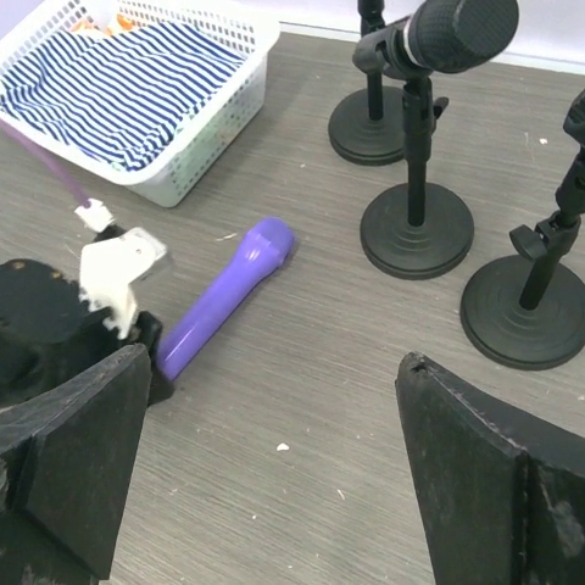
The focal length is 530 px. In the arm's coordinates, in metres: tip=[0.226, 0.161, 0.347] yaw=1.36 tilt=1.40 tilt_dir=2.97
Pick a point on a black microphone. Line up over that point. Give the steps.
Black microphone: pixel (447, 39)
Going straight down, the gripper lands at: (361, 519)
Gap right in the picture ~ 0.082 m
Gap up in the picture ~ 0.191 m
Picture right, in the arm's axes = (cos(yaw), sin(yaw)) = (cos(1.36), sin(1.36)) = (0.209, 0.978)
Picture up, in the arm's axes = (-sin(yaw), cos(yaw)) = (-0.978, 0.209)
Move = gap right * picture right + gap up * picture up = 0.082 * (0.209, 0.978) + 0.191 * (-0.978, 0.209) = (-0.170, 0.120) m
Goal = tip + move = (0.226, 0.161) + (-0.170, 0.120) = (0.056, 0.281) m
Distance to move = sqrt((-0.170)**2 + 0.120**2) = 0.208 m
Lined up before moving (within 0.02 m)? 0.208 >= 0.02, so no
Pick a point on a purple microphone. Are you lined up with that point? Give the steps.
Purple microphone: pixel (267, 243)
Going straight down, the gripper lands at: (361, 519)
Gap right in the picture ~ -0.067 m
Gap up in the picture ~ 0.246 m
Picture right, in the arm's axes = (cos(yaw), sin(yaw)) = (cos(1.36), sin(1.36)) = (0.209, 0.978)
Picture up, in the arm's axes = (-sin(yaw), cos(yaw)) = (-0.978, 0.209)
Move = gap right * picture right + gap up * picture up = -0.067 * (0.209, 0.978) + 0.246 * (-0.978, 0.209) = (-0.255, -0.014) m
Goal = tip + move = (0.226, 0.161) + (-0.255, -0.014) = (-0.029, 0.147) m
Distance to move = sqrt((-0.255)**2 + (-0.014)**2) = 0.255 m
Lined up (within 0.02 m)? 0.255 >= 0.02, so no
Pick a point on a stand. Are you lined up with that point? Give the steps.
Stand: pixel (525, 304)
Going straight down, the gripper lands at: (361, 519)
Gap right in the picture ~ 0.158 m
Gap up in the picture ~ 0.165 m
Picture right, in the arm's axes = (cos(yaw), sin(yaw)) = (cos(1.36), sin(1.36)) = (0.209, 0.978)
Picture up, in the arm's axes = (-sin(yaw), cos(yaw)) = (-0.978, 0.209)
Move = gap right * picture right + gap up * picture up = 0.158 * (0.209, 0.978) + 0.165 * (-0.978, 0.209) = (-0.128, 0.189) m
Goal = tip + move = (0.226, 0.161) + (-0.128, 0.189) = (0.098, 0.350) m
Distance to move = sqrt((-0.128)**2 + 0.189**2) = 0.228 m
Lined up (within 0.02 m)? 0.228 >= 0.02, so no
